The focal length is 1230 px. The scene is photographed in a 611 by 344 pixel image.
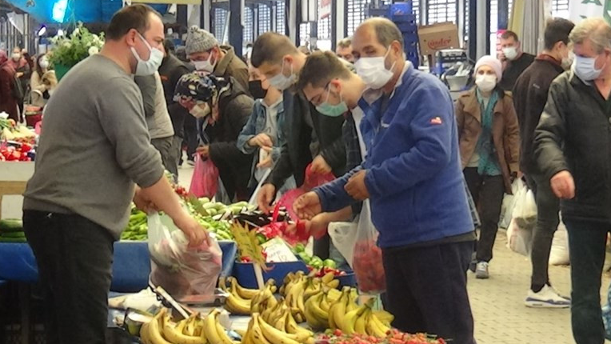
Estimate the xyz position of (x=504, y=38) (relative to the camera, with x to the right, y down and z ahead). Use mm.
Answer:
(1998, -1338, 12349)

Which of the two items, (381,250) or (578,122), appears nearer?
(381,250)

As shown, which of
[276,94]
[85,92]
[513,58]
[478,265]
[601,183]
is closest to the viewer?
[85,92]

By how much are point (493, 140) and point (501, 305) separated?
5.06 feet

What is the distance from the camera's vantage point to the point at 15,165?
26.3ft

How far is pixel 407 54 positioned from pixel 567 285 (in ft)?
14.2

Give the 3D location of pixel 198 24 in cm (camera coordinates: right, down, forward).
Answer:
(-215, -297, 2473)

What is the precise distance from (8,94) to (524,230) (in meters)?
14.8

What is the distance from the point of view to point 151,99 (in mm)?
7863

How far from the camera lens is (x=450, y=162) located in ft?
15.5

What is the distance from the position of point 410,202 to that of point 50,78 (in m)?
13.7

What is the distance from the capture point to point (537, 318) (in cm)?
857

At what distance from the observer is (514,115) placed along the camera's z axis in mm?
10090

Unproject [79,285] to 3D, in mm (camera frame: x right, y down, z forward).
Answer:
(-845, 423, 4599)

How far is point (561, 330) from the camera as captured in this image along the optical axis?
8157 mm

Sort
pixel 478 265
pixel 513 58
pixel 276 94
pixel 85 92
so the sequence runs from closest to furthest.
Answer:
pixel 85 92 < pixel 276 94 < pixel 478 265 < pixel 513 58

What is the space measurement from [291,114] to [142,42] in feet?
6.76

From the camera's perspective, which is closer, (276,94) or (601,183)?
(601,183)

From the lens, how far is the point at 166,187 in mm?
4642

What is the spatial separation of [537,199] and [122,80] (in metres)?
4.75

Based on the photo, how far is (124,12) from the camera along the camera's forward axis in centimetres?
481

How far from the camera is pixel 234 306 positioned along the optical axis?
15.9 ft

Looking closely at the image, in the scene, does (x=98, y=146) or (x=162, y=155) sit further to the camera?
(x=162, y=155)
